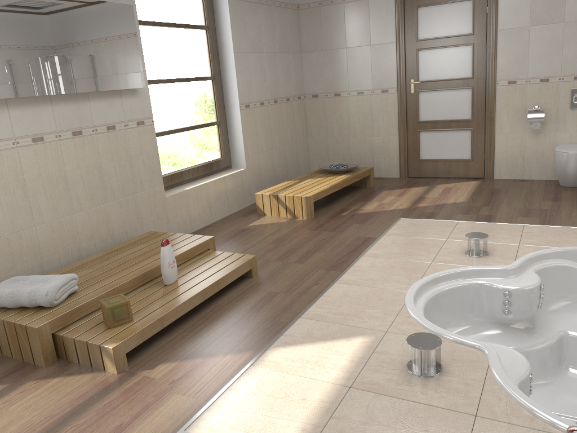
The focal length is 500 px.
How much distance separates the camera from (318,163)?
258 inches

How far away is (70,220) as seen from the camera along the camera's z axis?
3.42 metres

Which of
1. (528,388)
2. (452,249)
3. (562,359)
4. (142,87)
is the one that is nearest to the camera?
(528,388)

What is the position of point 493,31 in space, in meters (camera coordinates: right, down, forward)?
(2.13, -1.91, 5.18)

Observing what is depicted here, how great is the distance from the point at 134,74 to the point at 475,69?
361 cm

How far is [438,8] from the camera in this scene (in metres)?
5.41

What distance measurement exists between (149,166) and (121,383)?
7.05 feet

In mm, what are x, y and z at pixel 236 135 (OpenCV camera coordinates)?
(-540, -847, 5236)

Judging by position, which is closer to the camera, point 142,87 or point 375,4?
point 142,87

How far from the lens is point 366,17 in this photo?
227 inches

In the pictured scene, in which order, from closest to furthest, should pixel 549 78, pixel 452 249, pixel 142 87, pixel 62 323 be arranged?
pixel 62 323 → pixel 452 249 → pixel 142 87 → pixel 549 78

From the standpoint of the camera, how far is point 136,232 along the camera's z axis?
3955 millimetres

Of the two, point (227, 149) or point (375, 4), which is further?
point (375, 4)

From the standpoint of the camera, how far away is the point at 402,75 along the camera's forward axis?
5740mm

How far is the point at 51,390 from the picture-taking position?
227 centimetres

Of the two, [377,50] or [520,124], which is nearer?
[520,124]

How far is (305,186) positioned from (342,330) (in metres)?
2.61

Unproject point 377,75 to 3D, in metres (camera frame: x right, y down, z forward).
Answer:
(1.05, -1.66, 5.89)

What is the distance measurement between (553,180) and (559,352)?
2.74 metres

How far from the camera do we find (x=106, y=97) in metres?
3.63

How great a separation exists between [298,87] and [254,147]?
1277mm

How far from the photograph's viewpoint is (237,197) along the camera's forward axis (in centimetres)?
518

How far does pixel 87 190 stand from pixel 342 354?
221cm
